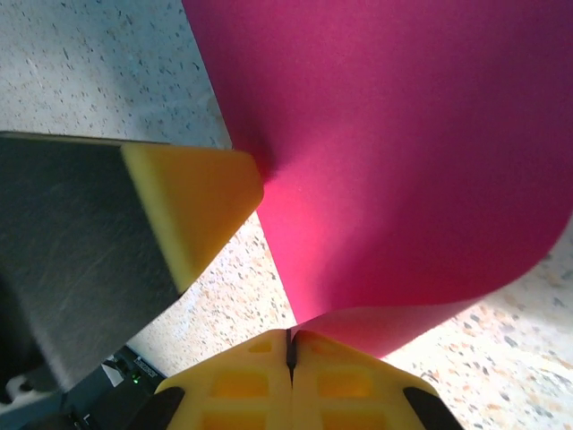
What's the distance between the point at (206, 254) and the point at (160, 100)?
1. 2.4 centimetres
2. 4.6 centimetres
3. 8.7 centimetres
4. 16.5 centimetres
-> 3
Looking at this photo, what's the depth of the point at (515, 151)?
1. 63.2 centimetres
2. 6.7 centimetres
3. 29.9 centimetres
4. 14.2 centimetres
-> 2
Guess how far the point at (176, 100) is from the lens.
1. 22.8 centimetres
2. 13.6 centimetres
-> 2
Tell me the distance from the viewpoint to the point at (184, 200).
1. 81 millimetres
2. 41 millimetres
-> 1
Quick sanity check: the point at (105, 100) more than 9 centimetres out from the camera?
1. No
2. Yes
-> 2
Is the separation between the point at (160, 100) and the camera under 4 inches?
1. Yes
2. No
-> 2
